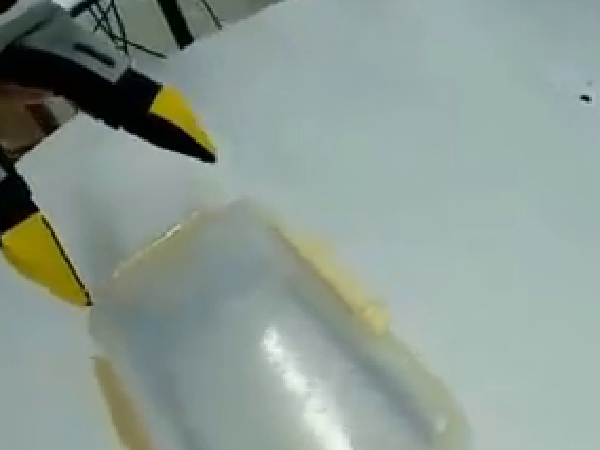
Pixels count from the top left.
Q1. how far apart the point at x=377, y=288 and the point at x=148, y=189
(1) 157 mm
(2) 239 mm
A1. 2

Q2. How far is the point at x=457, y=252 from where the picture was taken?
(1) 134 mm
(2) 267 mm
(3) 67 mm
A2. 2

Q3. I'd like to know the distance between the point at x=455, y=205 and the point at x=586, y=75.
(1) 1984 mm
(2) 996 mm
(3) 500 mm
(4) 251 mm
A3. 4

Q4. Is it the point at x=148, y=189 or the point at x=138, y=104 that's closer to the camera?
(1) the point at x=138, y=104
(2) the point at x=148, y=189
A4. 1

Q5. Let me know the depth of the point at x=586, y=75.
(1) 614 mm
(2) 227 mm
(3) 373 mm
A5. 3

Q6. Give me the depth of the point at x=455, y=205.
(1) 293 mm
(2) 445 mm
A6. 1

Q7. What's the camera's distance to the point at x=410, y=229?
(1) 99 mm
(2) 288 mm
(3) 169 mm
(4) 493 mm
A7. 2

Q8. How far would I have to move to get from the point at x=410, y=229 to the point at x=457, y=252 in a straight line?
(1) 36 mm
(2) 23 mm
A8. 1

